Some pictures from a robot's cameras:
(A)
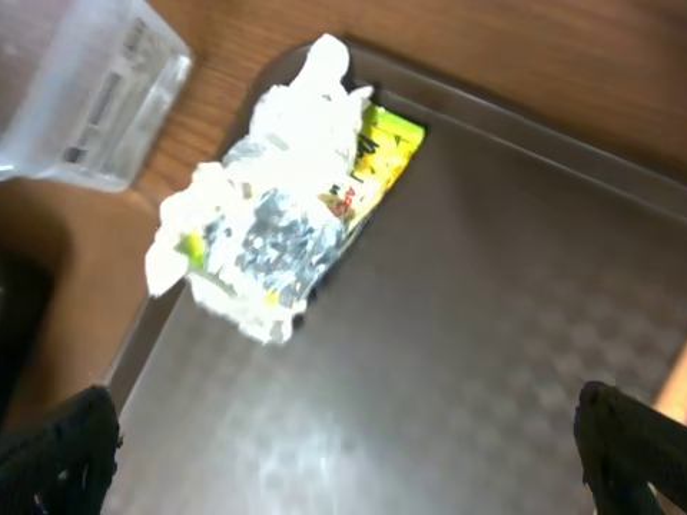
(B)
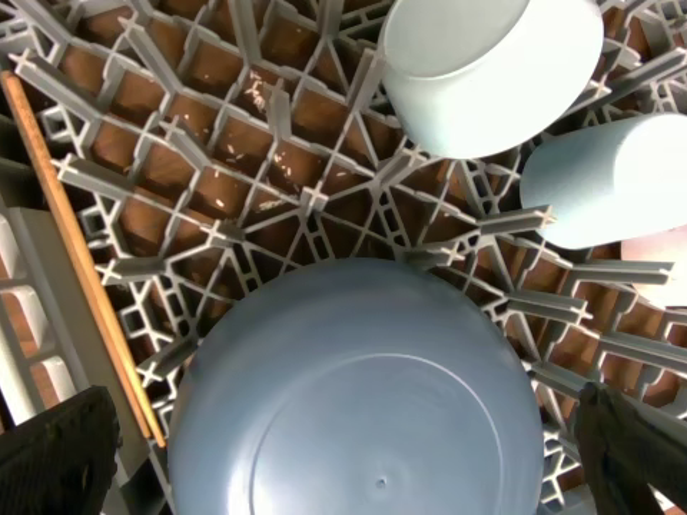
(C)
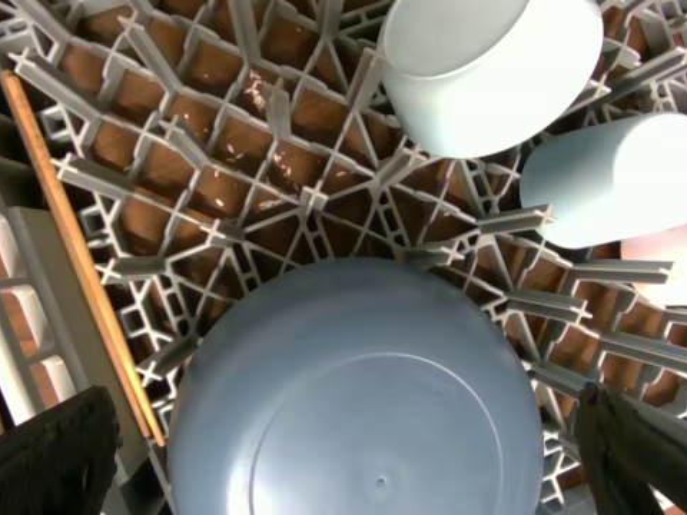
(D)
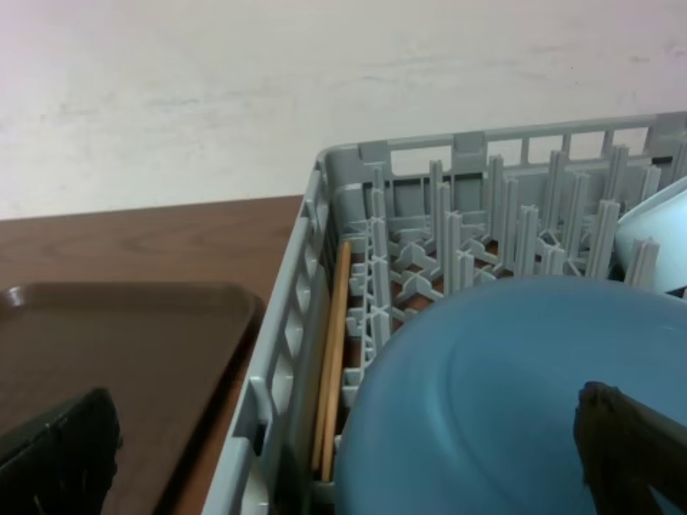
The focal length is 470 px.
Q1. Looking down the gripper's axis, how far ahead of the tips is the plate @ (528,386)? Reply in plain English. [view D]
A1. It's 56 millimetres.

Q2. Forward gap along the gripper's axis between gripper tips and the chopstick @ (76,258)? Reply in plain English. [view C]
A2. 182 millimetres ahead.

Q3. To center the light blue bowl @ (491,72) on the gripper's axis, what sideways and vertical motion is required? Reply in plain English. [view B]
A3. Move the gripper 72 millimetres right and 59 millimetres up.

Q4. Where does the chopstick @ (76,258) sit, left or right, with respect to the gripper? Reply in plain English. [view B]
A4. From what I can see, left.

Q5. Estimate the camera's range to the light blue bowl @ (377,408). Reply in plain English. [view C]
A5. About 206 millimetres.

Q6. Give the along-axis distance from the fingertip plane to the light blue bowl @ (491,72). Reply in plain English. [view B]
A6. Approx. 162 millimetres.

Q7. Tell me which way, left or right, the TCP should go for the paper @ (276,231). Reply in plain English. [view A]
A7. Easy: left.

